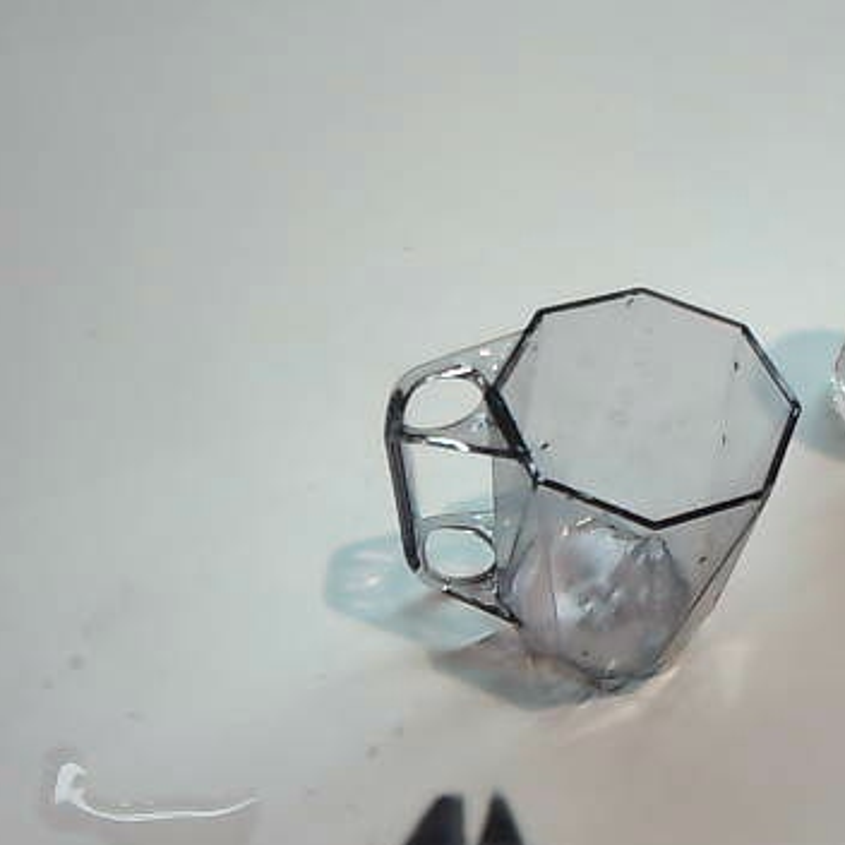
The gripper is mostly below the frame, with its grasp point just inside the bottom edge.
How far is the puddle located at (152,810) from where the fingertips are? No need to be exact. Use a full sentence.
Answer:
The distance separating the puddle located at (152,810) from the fingertips is 0.25 m.
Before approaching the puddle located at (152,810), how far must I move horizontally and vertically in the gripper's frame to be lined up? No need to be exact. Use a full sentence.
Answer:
The alignment correction needed for the puddle located at (152,810) in the gripper's frame is 0.11 m left and 0.17 m down.
